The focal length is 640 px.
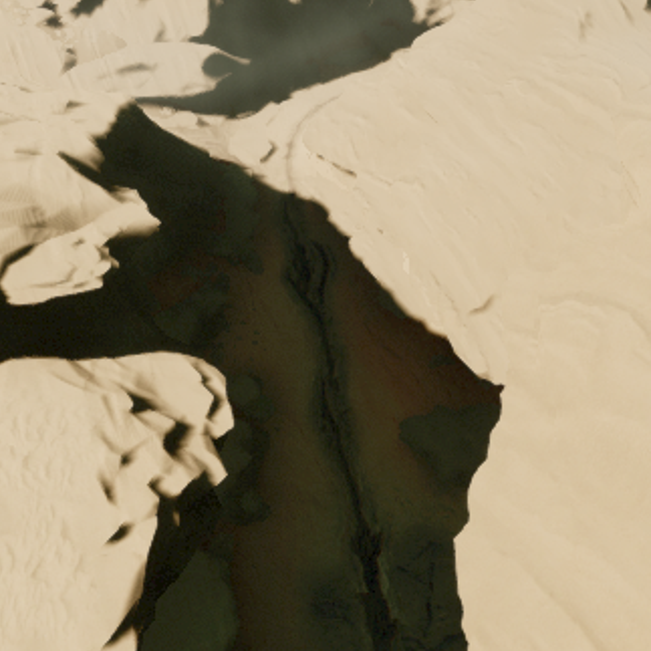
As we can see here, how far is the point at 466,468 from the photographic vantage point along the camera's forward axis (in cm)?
3340

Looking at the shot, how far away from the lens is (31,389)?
17314mm

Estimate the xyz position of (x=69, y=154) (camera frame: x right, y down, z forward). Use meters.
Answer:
(-9.80, -6.76, 25.08)

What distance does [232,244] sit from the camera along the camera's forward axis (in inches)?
1565

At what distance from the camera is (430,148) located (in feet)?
112

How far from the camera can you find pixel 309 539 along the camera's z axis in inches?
1285

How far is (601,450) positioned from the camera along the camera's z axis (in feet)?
36.6

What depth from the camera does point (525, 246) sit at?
103 ft

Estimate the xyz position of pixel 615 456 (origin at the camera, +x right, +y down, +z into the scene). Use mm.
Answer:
(4816, 2078, 10853)

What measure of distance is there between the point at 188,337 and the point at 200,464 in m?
19.5

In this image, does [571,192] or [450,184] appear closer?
[571,192]

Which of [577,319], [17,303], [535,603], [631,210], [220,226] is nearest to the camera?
[535,603]

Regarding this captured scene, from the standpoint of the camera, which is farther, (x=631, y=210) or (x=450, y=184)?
(x=450, y=184)

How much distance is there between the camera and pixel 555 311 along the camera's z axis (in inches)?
503

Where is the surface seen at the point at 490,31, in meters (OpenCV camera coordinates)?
(10.41, -18.52, 37.18)

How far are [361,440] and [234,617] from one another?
1173cm

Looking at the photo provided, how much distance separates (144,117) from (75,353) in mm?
20646

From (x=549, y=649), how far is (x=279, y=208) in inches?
1421

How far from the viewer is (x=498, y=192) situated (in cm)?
3160

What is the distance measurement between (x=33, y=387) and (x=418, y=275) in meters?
19.9

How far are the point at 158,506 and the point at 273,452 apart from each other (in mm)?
19505

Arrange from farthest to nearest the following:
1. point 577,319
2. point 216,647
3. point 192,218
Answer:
1. point 192,218
2. point 216,647
3. point 577,319

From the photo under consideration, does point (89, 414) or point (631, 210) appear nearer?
point (631, 210)
